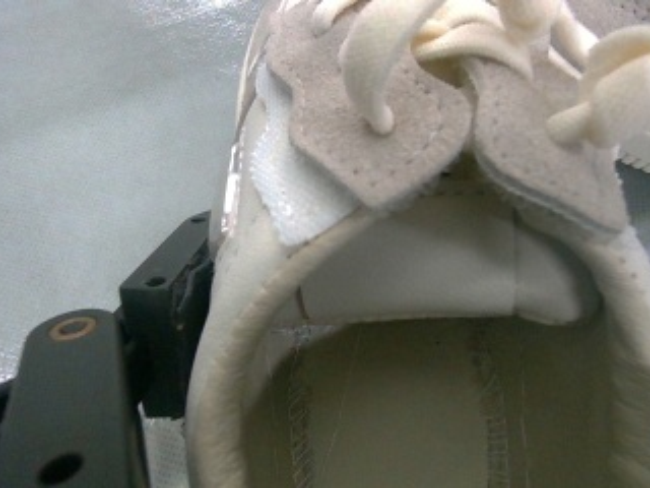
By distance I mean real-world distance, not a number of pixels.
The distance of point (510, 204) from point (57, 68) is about 7in.
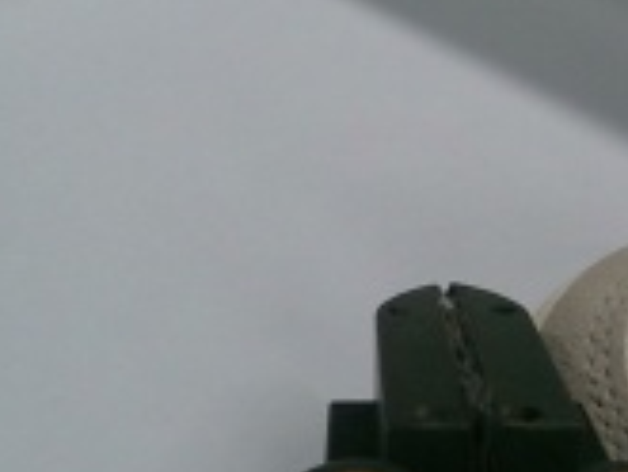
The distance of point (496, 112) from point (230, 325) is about 3in.
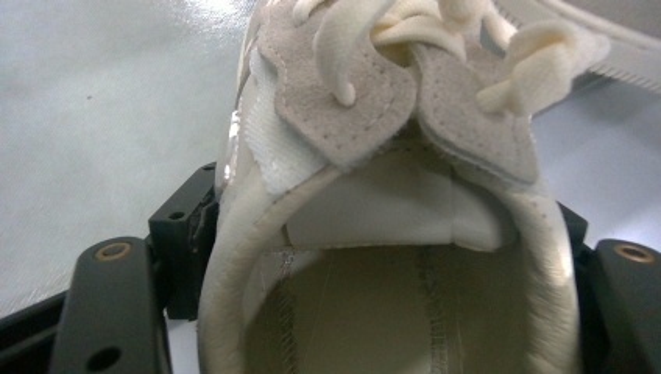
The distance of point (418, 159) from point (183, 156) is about 5in.
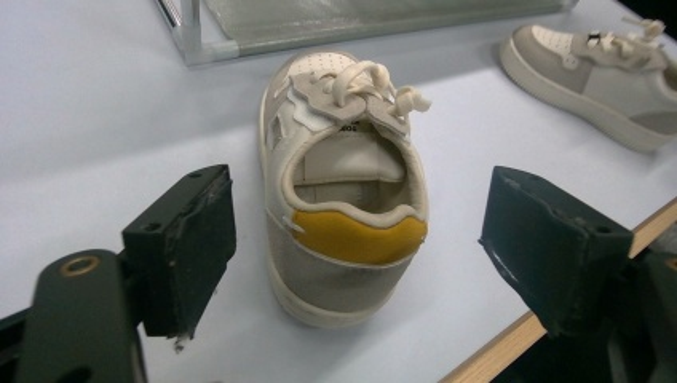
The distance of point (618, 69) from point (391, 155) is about 10in.
